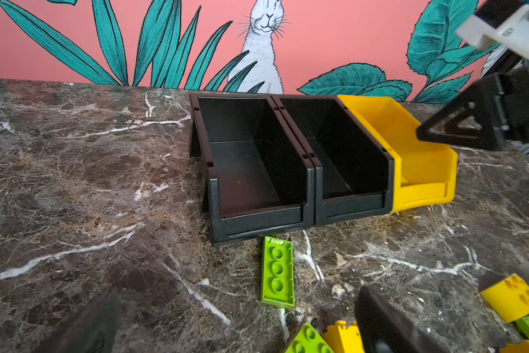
Input: If the camera image were accidentally flipped horizontally once, which side of the gripper would the yellow brick near [513, 298] be on, right or left?
Output: left
Input: To separate the yellow brick near [513, 298] from the green lego near [278, 267] by inserting the gripper between them, on which side of the green lego near [278, 267] does it enter in the image, right or left?
Output: right
